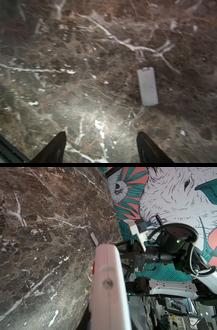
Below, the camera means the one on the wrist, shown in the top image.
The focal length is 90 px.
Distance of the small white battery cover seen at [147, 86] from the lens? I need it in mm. about 165 mm
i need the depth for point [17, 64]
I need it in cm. about 23.5 cm
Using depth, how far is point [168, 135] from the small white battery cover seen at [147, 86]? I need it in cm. about 8.6 cm
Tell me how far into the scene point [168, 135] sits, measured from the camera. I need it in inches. about 6.4 in
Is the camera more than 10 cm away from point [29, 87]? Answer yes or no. yes
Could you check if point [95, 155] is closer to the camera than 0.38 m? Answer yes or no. yes
